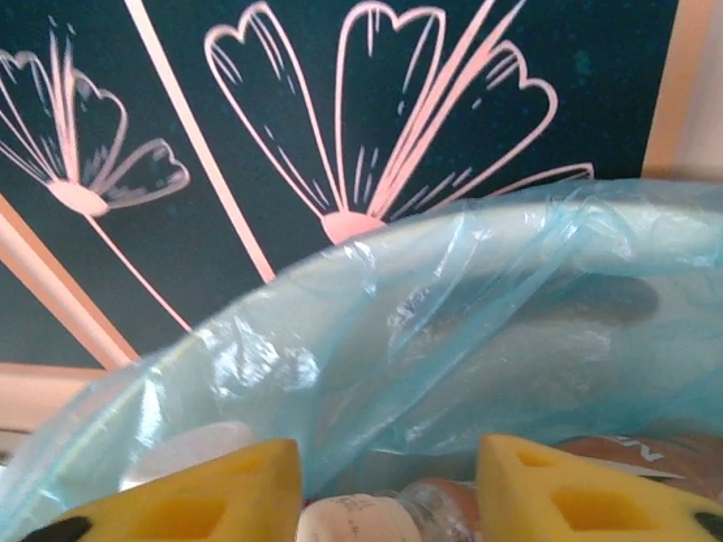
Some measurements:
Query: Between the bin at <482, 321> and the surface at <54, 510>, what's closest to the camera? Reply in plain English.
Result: Closer: the surface at <54, 510>
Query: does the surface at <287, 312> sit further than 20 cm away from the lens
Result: Nope
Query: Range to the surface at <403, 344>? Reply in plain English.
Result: Somewhere near 16.9 cm.
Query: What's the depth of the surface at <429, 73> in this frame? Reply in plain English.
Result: Around 18.1 cm.
